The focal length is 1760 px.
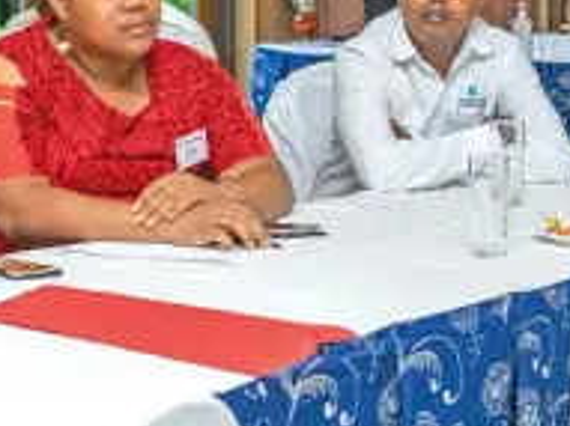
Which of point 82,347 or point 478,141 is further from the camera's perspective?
point 478,141

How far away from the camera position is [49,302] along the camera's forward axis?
2.19 metres

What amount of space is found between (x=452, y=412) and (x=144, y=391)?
22.7 inches

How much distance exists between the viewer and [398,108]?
143 inches

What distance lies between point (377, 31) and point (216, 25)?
4.81 meters

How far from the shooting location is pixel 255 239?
2.61 m

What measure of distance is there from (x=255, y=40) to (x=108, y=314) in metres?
6.32

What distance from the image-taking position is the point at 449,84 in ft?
12.1

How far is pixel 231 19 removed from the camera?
27.5 feet

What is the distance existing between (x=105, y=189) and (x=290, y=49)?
3765 millimetres

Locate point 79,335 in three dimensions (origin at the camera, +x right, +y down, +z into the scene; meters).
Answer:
(-0.23, 0.14, 2.03)

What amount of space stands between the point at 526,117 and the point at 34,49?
3.93ft

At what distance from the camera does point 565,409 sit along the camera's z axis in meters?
2.49

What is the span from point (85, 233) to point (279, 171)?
47 cm

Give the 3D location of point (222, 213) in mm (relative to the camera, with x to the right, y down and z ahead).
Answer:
(-93, -1, 2638)

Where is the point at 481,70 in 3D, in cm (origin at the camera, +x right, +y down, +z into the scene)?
(42, -30, 370)

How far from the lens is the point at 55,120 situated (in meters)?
2.90

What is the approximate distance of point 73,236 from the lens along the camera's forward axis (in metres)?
2.68

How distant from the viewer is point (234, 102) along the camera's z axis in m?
3.09
